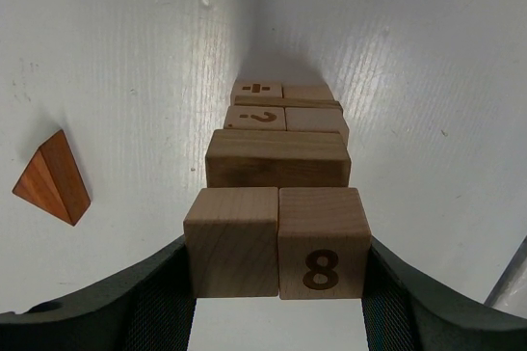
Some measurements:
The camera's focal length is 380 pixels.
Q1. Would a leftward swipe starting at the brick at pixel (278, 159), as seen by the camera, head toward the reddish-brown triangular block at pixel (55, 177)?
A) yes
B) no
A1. A)

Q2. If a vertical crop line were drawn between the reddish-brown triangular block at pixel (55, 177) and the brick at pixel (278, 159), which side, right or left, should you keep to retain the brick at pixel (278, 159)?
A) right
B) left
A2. A)

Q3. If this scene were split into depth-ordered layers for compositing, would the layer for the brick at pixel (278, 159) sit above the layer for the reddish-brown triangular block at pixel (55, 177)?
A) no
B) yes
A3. B)

